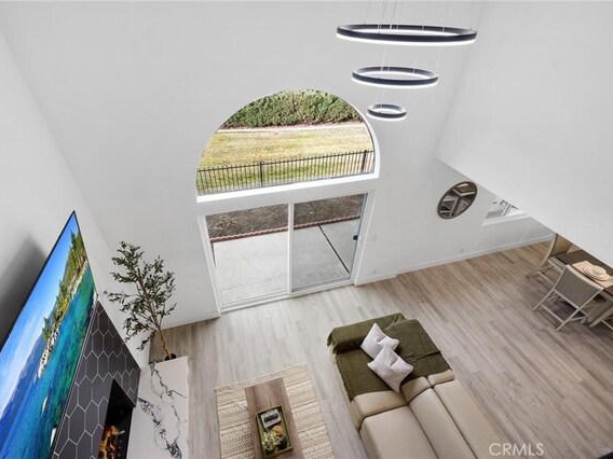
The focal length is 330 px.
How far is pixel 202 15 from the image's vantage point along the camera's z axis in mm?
2864

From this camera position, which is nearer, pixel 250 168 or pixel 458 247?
pixel 250 168

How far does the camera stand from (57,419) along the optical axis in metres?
2.21

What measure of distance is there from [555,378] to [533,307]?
129 centimetres

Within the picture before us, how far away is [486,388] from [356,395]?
1.97m

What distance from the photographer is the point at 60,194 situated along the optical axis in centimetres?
290

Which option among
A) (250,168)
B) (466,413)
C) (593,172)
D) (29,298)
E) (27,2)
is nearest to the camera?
(29,298)

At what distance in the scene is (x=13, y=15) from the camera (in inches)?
96.2

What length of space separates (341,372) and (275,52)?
364cm

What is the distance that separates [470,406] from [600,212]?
7.54ft

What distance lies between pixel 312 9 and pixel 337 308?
4140 millimetres

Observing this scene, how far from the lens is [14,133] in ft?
7.65

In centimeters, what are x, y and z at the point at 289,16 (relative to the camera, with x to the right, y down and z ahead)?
(-16, -202, 309)

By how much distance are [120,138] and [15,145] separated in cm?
101

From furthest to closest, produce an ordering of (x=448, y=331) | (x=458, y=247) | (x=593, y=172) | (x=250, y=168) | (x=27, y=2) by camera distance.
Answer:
(x=458, y=247), (x=448, y=331), (x=250, y=168), (x=593, y=172), (x=27, y=2)

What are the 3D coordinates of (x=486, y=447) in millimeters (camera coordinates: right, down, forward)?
(1749, 2132, 3232)

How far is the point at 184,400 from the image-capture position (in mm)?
3865

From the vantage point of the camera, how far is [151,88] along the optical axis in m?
3.07

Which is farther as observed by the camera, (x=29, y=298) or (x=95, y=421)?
(x=95, y=421)

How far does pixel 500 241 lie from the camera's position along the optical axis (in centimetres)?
665

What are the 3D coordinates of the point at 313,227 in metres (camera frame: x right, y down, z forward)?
(0.13, -0.03, 6.30)

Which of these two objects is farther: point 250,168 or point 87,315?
point 250,168

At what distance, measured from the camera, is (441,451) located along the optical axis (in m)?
3.26
